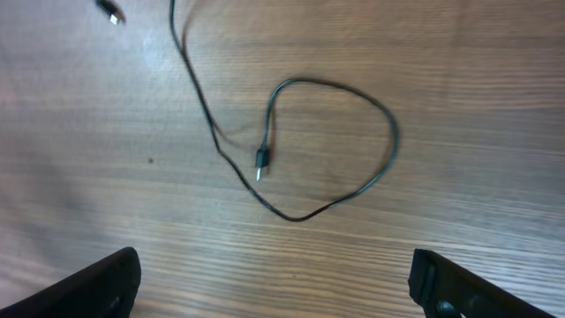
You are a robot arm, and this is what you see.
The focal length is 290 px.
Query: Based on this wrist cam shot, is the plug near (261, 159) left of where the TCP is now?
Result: yes
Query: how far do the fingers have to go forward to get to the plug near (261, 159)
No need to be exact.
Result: 7 inches
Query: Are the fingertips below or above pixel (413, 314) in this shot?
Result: above
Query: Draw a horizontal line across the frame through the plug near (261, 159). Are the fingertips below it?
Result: yes
